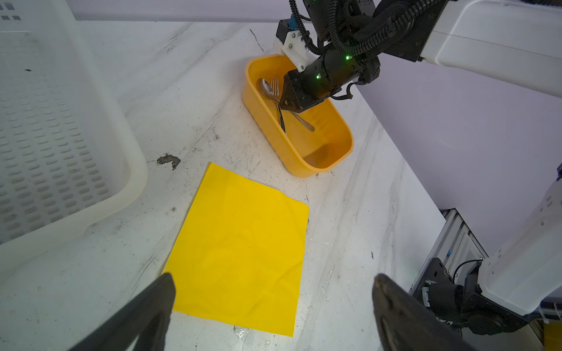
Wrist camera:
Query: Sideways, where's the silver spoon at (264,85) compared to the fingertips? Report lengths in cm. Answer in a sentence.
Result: The horizontal offset in the image from the tool tip to the silver spoon at (264,85) is 1.9 cm to the left.
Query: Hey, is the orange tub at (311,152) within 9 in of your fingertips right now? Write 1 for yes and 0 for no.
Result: 0
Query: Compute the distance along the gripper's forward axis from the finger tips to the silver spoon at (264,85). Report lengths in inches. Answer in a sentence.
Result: Along the tool axis, the silver spoon at (264,85) sits beyond the tool tip by 15.8 in.
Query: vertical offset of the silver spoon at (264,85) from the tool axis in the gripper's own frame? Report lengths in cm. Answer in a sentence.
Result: The gripper's vertical error to the silver spoon at (264,85), expressed in its own frame, is 5.3 cm up.
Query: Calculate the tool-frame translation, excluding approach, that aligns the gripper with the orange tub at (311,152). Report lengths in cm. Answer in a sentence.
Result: Aligning the claw with the orange tub at (311,152) in the gripper's frame takes 8.3 cm to the right and 7.2 cm down.
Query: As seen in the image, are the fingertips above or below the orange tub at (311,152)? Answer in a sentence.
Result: In the image, the fingertips are below the orange tub at (311,152).
